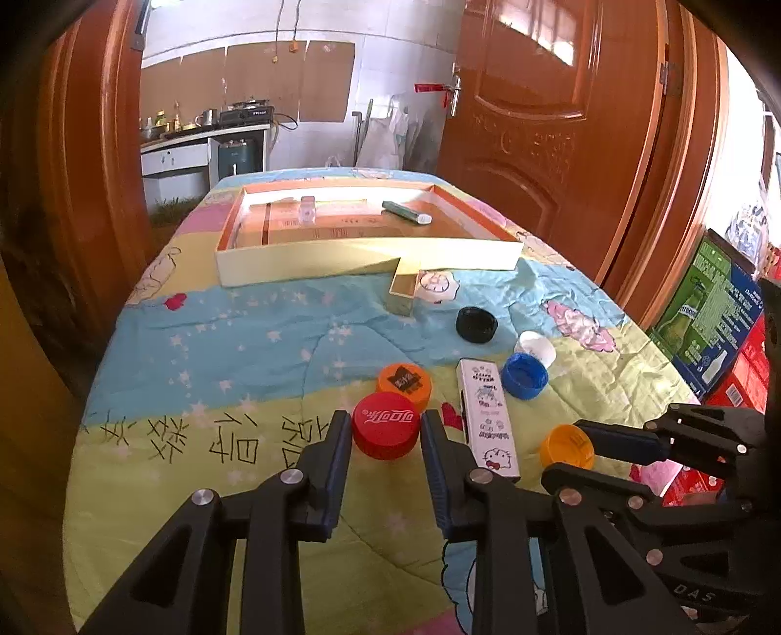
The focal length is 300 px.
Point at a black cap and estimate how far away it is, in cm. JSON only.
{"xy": [476, 325], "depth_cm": 21.1}
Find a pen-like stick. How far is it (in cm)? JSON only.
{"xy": [406, 212], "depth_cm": 35.5}
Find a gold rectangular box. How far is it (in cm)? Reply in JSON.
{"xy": [405, 293], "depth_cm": 21.5}
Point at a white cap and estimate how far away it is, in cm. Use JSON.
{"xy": [536, 347], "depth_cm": 19.4}
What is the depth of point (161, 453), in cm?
11.0
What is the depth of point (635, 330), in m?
0.271
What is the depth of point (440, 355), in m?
0.194
